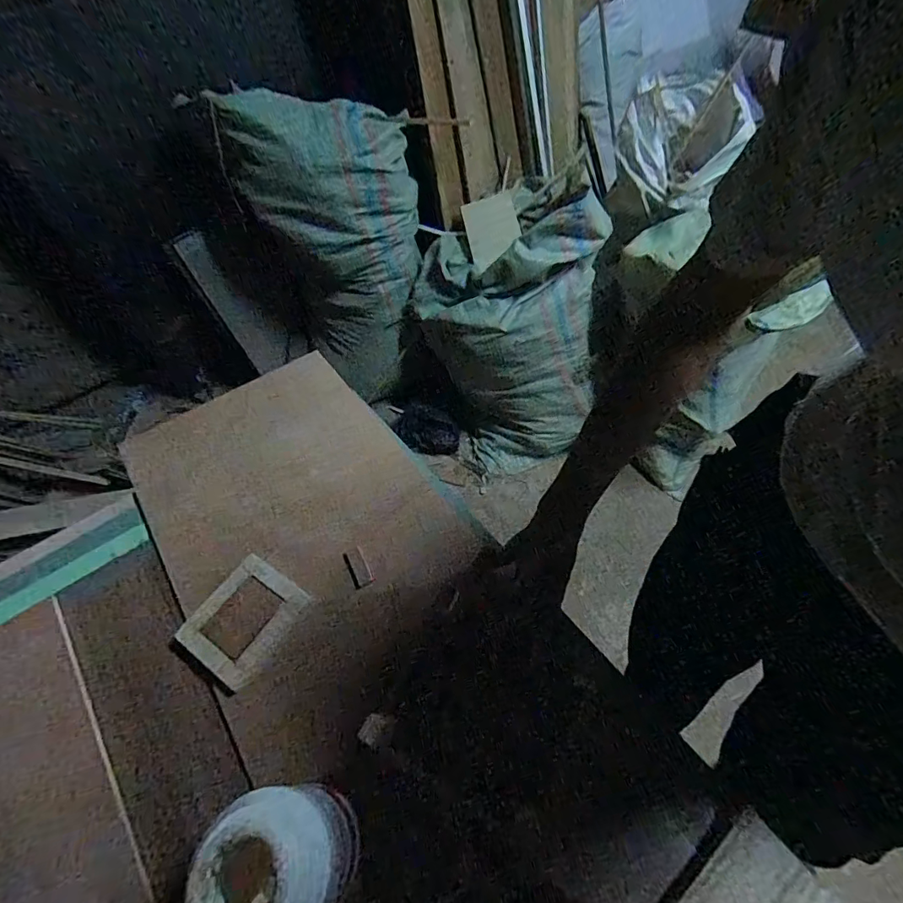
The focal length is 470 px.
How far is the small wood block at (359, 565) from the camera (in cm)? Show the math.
Edge pixels: (351, 548), (367, 586)
Physical span ≈ 5.0 cm
Apparent span = √((367 - 351)² + (586 - 548)²) = 41 px
Depth = focal length × physical span / apparent span = 470 × 5.0 / 41 = 57.3 cm
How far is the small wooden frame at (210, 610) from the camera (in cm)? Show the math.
Edge pixels: (288, 577), (202, 667)
Physical span ≈ 14.1 cm
Apparent span = √((288 - 202)² + (667 - 577)²) = 124 px
Depth = focal length × physical span / apparent span = 470 × 14.1 / 124 = 53.4 cm
